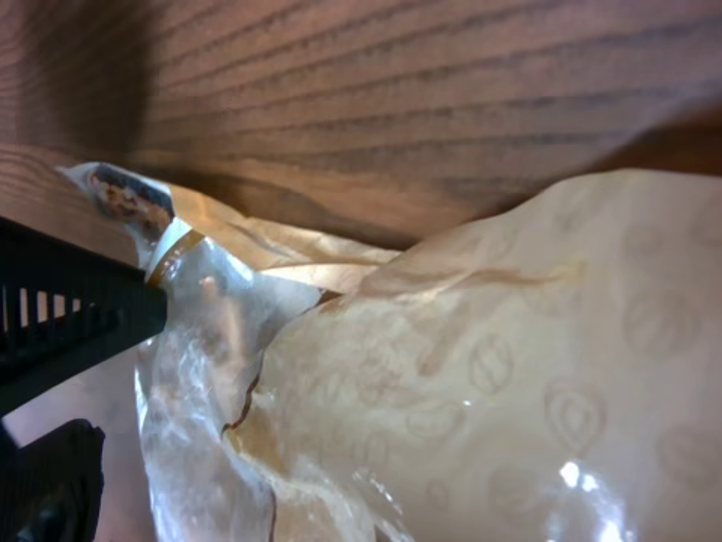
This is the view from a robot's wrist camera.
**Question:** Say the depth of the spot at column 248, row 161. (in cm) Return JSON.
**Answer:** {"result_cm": 14.0}

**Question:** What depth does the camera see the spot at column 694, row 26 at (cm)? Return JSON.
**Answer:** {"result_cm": 6.8}

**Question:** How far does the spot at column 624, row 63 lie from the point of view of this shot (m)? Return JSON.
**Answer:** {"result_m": 0.074}

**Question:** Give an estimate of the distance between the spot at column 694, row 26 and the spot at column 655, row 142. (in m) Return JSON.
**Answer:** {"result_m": 0.016}

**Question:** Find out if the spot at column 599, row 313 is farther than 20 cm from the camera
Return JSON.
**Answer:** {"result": false}

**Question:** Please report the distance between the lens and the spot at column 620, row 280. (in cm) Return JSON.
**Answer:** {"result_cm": 7.4}

